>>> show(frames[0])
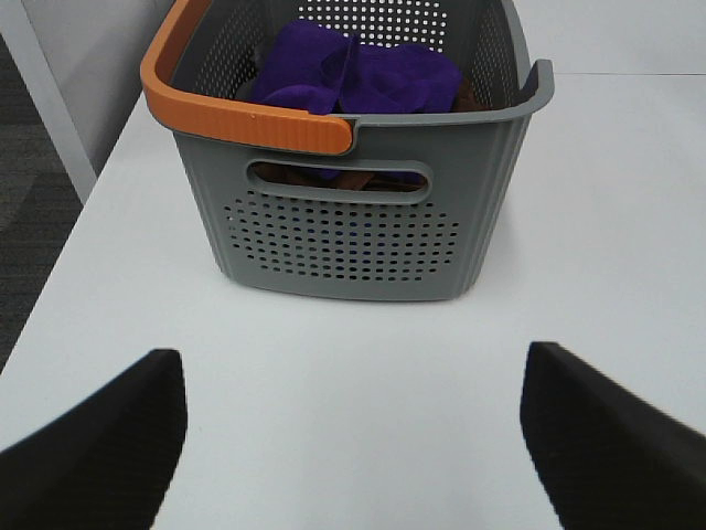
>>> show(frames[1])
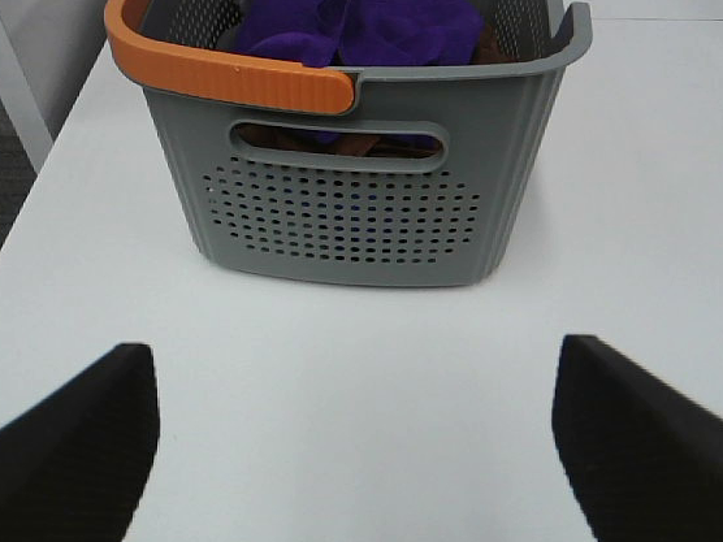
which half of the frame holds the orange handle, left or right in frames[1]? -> Left.
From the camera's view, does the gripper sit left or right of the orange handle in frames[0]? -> Right.
